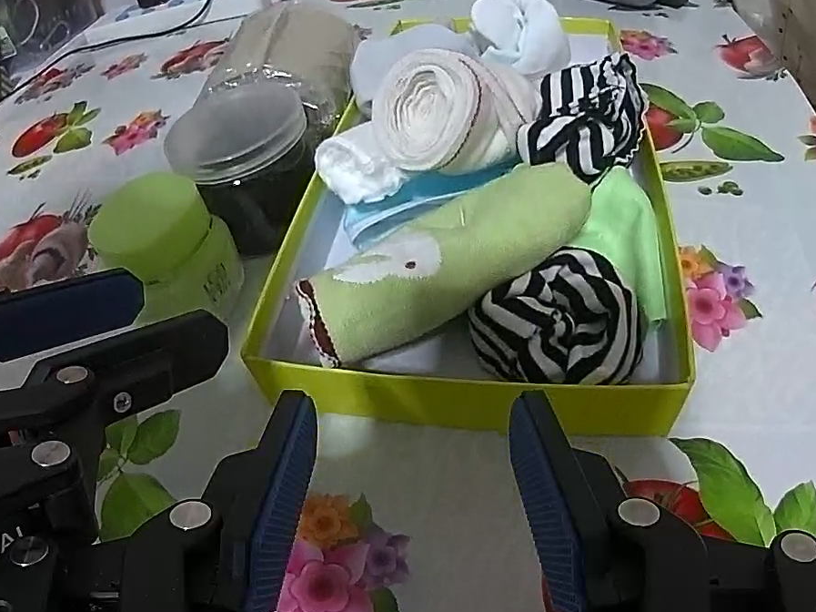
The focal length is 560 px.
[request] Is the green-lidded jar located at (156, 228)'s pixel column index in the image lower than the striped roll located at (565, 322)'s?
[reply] yes
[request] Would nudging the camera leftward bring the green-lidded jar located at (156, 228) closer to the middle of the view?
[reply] yes
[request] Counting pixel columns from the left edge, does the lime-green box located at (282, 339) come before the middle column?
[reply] yes
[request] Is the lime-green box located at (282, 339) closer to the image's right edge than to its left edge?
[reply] no
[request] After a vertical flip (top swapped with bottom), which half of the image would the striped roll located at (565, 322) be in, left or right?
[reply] right
